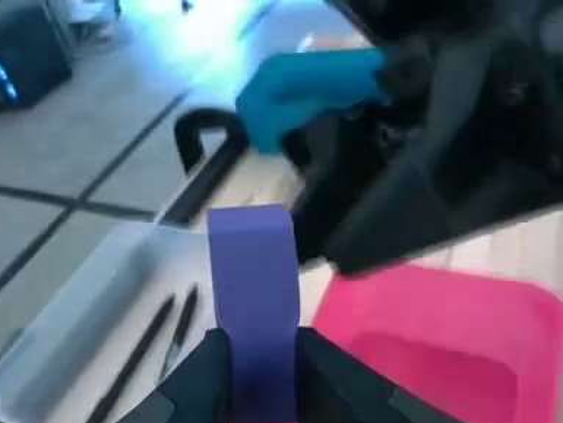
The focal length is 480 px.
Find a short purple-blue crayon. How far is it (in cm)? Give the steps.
Position in the image: (253, 278)
Edge pixels: (217, 319), (299, 312)
Span in pixels = √((299 - 217)² + (319 - 312)²) = 82 px
Real span ≈ 1.8 cm
Distance = focal length · real span / span in pixels = 480 · 1.8 / 82 = 10.5 cm
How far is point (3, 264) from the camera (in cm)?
197.3
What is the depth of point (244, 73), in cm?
266.6
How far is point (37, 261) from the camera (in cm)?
193.0
